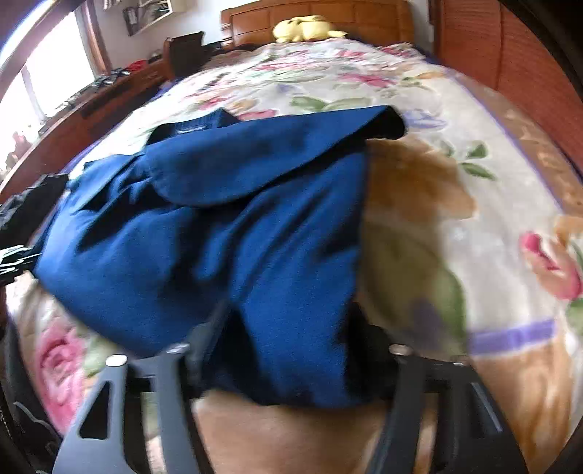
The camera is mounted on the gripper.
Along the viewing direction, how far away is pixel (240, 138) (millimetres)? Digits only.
155
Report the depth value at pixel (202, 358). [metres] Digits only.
0.069
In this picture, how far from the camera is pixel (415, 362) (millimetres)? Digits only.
64
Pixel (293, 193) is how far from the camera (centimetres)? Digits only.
14.1
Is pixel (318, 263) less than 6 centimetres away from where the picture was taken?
No
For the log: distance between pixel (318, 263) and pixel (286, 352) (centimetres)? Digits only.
4.5
